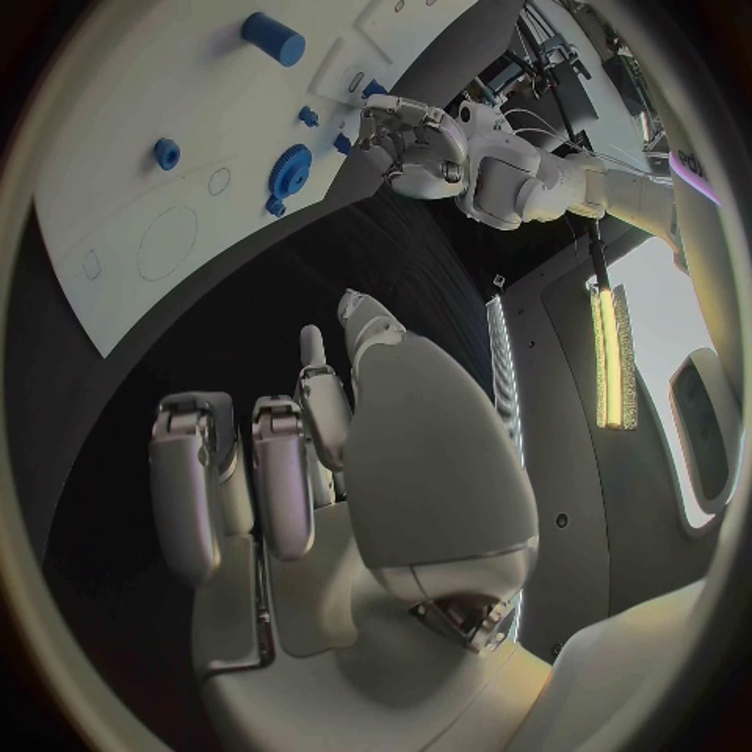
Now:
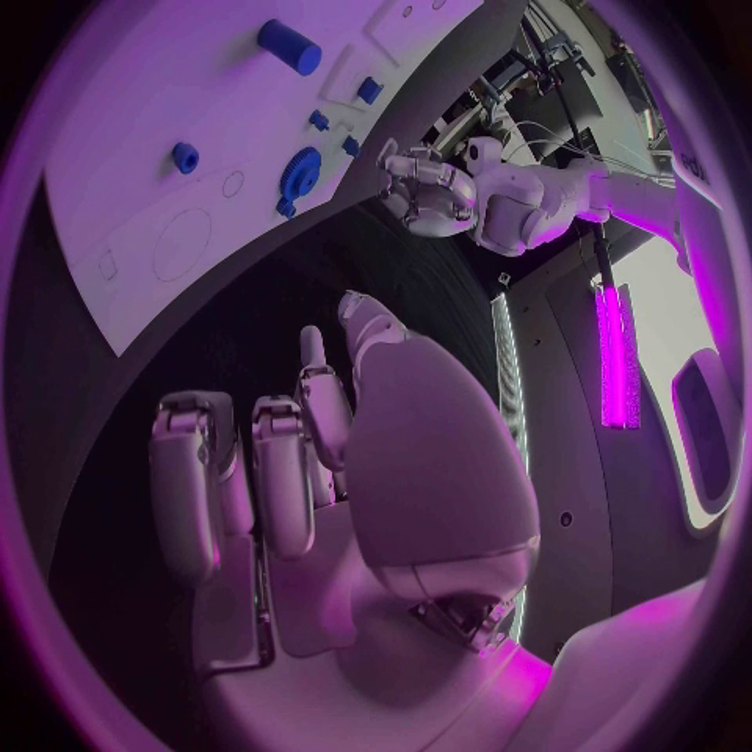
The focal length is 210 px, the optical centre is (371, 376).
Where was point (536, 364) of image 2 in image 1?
[531, 366]
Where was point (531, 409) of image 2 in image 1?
[526, 413]
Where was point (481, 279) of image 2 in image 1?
[477, 282]
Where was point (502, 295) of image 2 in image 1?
[497, 298]
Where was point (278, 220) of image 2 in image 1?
[267, 219]
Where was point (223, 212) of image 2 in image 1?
[209, 210]
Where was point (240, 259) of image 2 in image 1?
[229, 258]
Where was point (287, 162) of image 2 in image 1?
[276, 159]
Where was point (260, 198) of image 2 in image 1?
[248, 196]
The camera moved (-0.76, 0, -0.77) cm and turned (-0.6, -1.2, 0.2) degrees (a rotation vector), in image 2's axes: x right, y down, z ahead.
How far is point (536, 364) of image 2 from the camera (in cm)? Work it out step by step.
Same point in image 1: (531, 366)
Lens distortion: too large to triangulate
Depth ≈ 152.3 cm
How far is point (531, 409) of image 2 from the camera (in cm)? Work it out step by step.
Same point in image 1: (526, 413)
Lens distortion: too large to triangulate
Depth ≈ 136.4 cm
